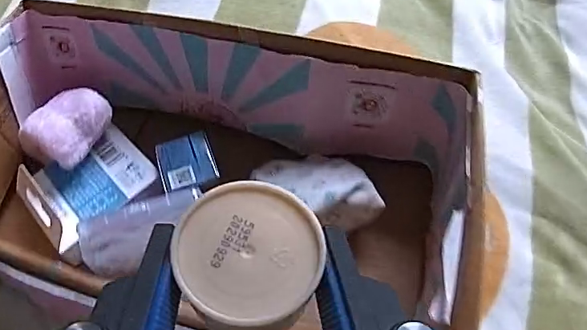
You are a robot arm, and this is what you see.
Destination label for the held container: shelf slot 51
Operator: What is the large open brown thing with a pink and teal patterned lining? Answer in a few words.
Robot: A cardboard box
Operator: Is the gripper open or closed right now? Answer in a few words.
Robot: Partly open, around an object
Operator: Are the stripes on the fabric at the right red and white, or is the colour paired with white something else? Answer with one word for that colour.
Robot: Green
Operator: Judging by the image, how wide do you think the round tub at (248, 252) is? (in millimeters) Tell me briefly.
Robot: Best guess: 34 millimetres.
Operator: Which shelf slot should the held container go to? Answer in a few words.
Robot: Shelf slot 51
